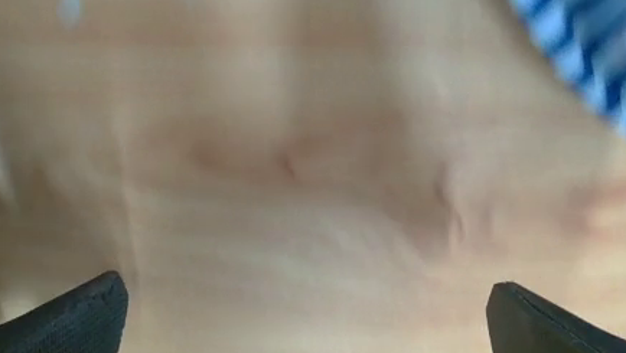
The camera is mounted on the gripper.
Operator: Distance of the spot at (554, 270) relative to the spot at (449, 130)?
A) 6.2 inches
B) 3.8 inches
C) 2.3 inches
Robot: C
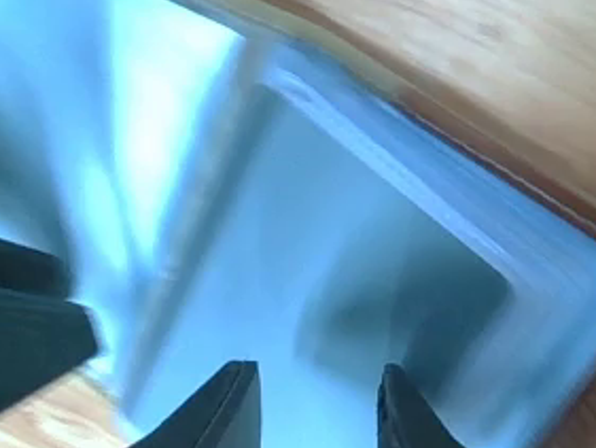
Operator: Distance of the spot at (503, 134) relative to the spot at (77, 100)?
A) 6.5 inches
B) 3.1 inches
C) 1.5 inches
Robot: B
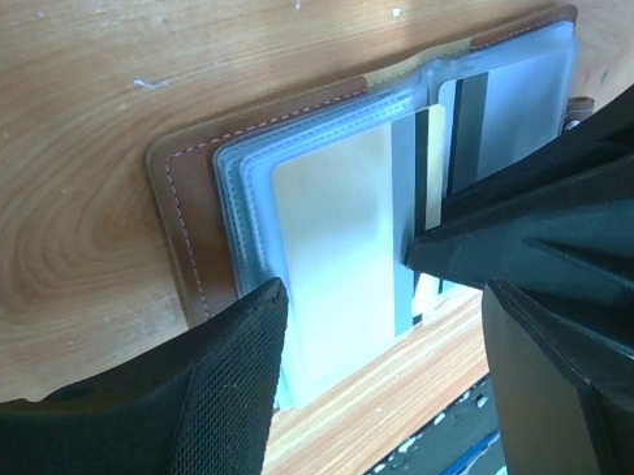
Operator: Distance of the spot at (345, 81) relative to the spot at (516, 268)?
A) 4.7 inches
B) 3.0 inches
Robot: B
